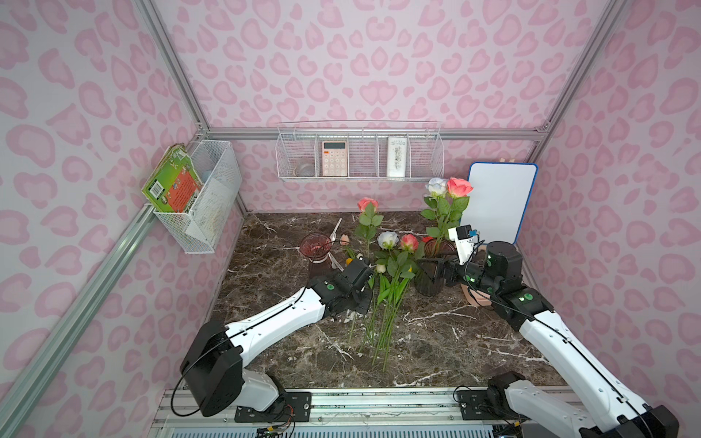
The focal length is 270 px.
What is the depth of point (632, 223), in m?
0.714
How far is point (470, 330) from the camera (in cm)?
88.6
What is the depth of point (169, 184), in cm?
72.5
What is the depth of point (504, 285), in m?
0.567
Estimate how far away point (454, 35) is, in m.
0.776
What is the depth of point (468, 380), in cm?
79.5
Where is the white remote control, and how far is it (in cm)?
(396, 146), 93.7 cm
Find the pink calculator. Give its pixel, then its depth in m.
(334, 153), 0.955 m
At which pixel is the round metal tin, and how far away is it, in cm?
(305, 170), 95.0 cm
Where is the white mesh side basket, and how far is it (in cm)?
(200, 229), 73.7 cm
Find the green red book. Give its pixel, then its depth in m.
(177, 183), 0.743 m
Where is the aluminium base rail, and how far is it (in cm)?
(336, 411), 74.8 cm
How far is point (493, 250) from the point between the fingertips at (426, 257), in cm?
19.8
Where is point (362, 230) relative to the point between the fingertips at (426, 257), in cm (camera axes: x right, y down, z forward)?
-17.2, -7.6, 18.5
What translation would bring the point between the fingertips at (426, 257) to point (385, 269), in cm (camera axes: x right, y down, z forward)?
-8.9, 6.6, 26.6
